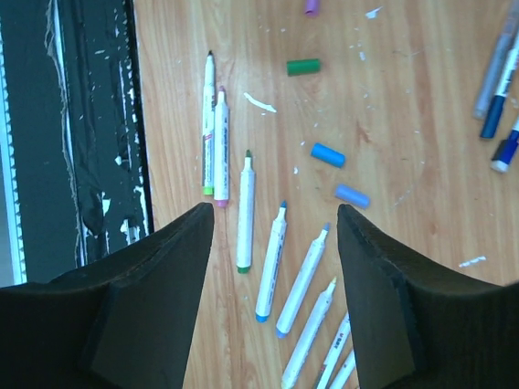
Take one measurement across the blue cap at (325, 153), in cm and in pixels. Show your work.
Real span ≈ 3.2 cm
Opposite edges: (312, 148), (344, 162)
Span in the image = √((344 − 312)² + (162 − 148)²) = 35 px
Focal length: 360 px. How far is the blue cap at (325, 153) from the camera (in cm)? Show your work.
Depth = focal length × real span / span in the image = 360 × 3.2 / 35 = 32.9 cm
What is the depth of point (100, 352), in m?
0.063
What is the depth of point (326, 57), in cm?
33.7
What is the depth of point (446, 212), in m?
0.334
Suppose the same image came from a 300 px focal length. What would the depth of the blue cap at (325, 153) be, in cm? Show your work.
Depth = focal length × real span / span in the image = 300 × 3.2 / 35 = 27.4 cm
